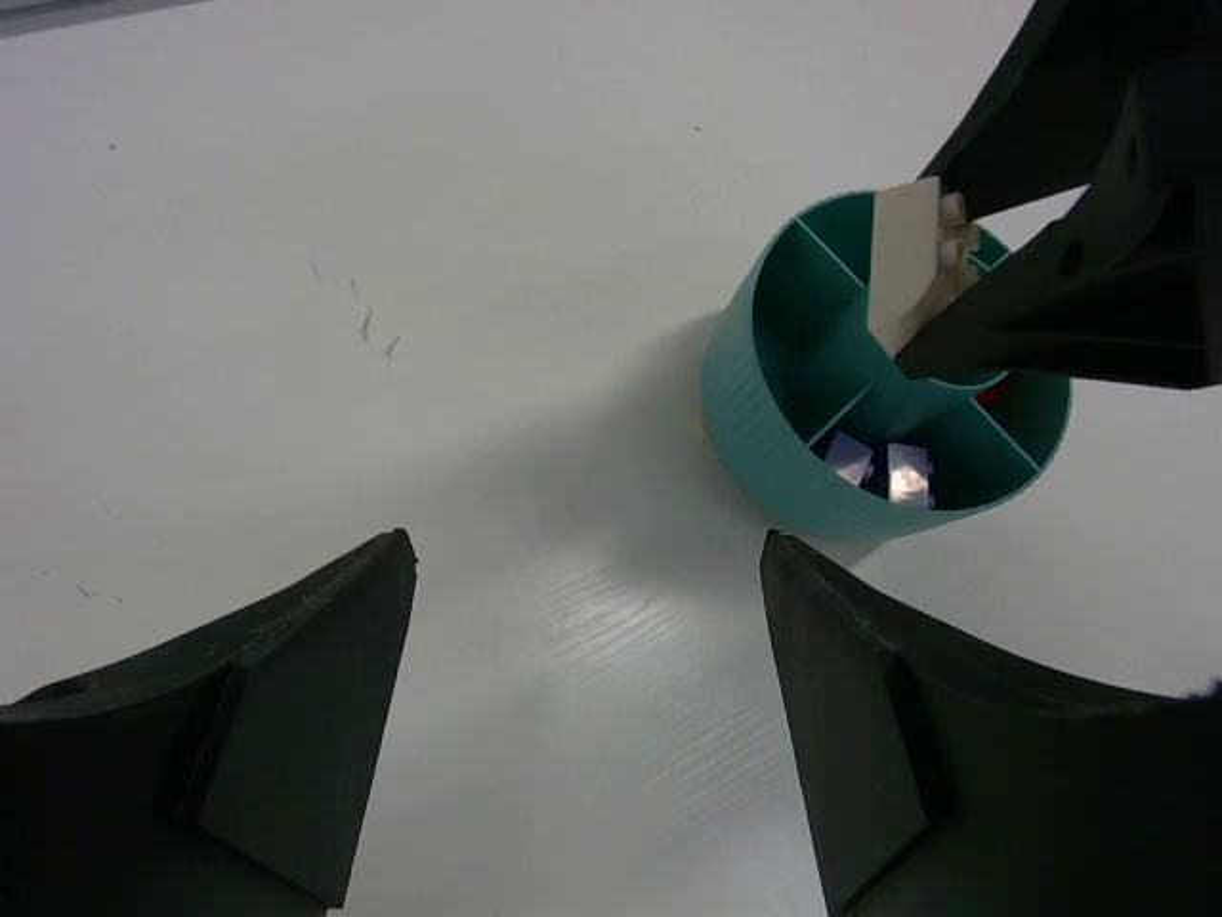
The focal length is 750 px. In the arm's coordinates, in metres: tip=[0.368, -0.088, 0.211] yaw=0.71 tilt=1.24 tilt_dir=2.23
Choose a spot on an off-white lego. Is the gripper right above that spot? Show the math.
Off-white lego: pixel (923, 243)
Going straight down, the gripper lands at: (533, 659)
Gap right in the image: about 0.102 m
Gap up in the image: about 0.101 m
Image right, in the arm's axes = (cos(yaw), sin(yaw)) = (cos(0.71), sin(0.71)) = (0.758, 0.652)
Image up, in the arm's axes = (-sin(yaw), cos(yaw)) = (-0.652, 0.758)
Move = gap right * image right + gap up * image up = 0.102 * (0.758, 0.652) + 0.101 * (-0.652, 0.758) = (0.011, 0.143) m
Target = tip + move = (0.368, -0.088) + (0.011, 0.143) = (0.379, 0.055) m
Distance to move = sqrt(0.011^2 + 0.143^2) = 0.143 m
Lined up (within 0.02 m)? 0.143 >= 0.02, so no
